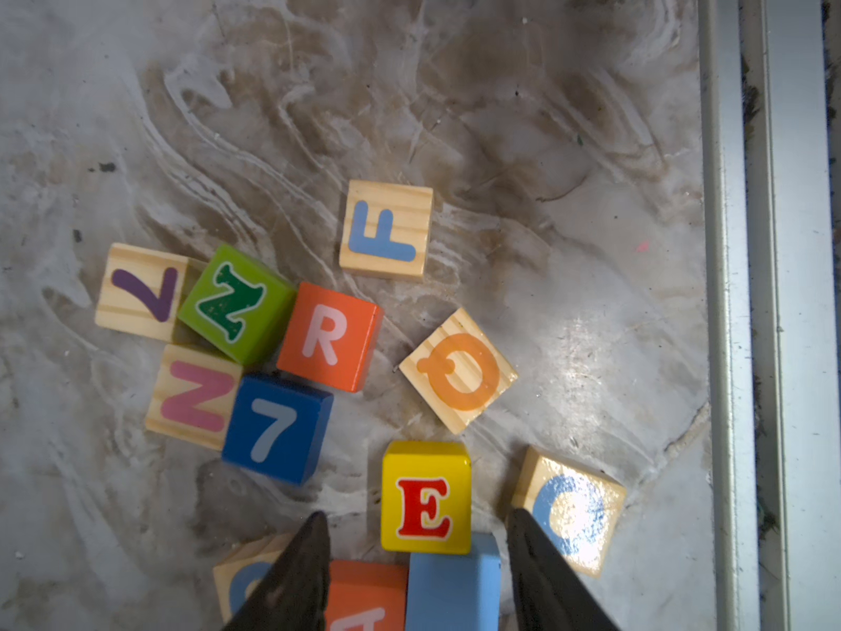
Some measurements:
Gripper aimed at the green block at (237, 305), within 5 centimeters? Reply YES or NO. NO
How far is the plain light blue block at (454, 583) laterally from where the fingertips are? Right 1.0 centimeters
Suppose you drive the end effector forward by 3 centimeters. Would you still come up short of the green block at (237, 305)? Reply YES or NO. YES
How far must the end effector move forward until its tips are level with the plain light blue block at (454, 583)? About 0.6 centimeters
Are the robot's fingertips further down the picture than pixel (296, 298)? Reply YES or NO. YES
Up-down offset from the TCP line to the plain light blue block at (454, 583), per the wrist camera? Down 3.5 centimeters
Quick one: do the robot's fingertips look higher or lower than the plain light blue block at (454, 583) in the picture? Higher
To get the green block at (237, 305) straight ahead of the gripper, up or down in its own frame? Up
